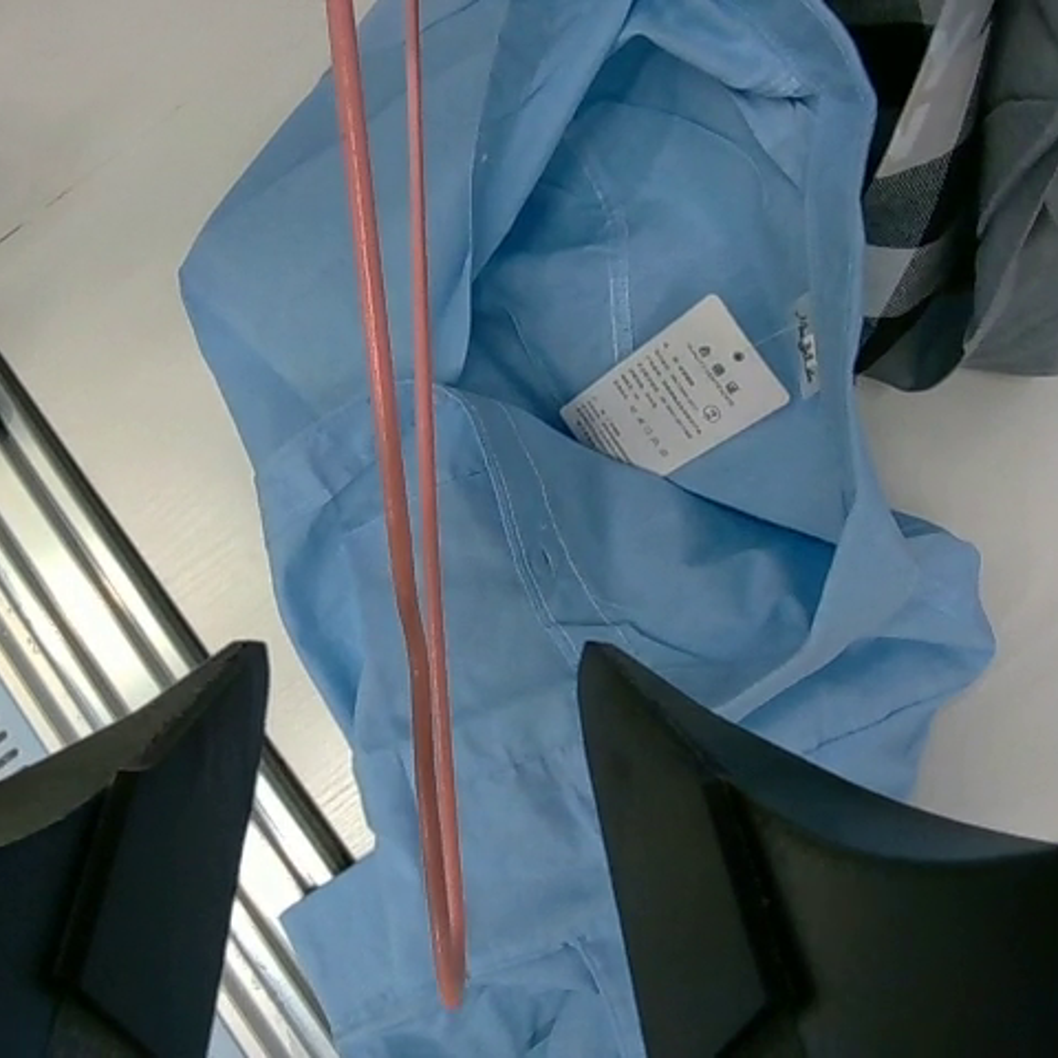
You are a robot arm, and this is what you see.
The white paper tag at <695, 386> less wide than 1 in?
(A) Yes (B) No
B

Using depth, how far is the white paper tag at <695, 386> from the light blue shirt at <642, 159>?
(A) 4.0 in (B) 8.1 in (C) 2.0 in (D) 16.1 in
A

